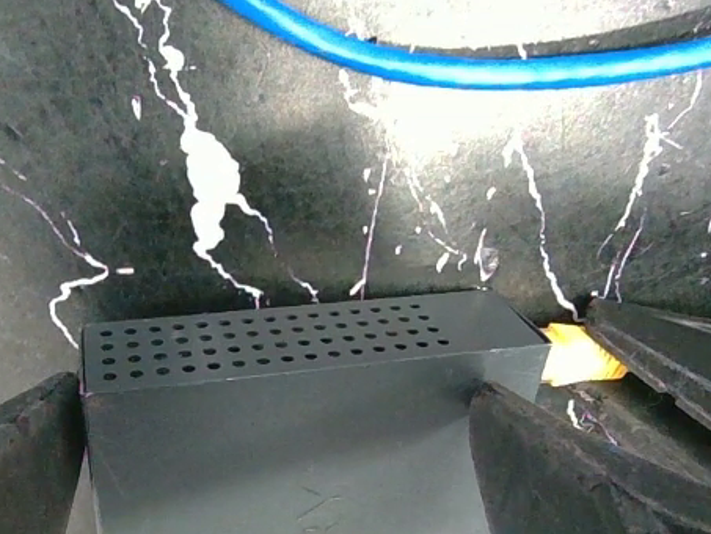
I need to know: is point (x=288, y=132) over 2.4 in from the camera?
yes
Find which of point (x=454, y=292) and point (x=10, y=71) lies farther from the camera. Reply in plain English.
Point (x=454, y=292) is deeper.
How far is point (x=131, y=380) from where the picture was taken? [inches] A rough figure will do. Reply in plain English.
5 in from the camera.
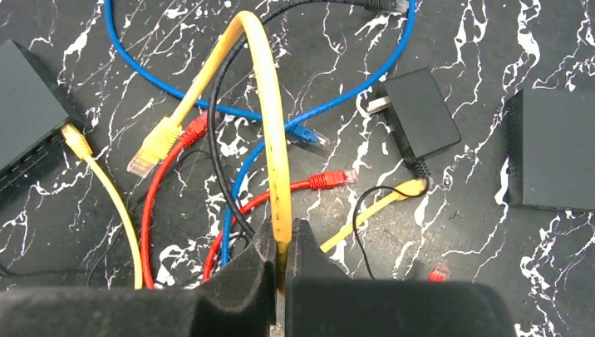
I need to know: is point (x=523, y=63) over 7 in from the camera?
yes
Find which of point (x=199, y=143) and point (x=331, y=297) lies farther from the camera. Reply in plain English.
Point (x=199, y=143) is deeper.
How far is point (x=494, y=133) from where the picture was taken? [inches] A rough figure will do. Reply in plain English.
13 in from the camera.
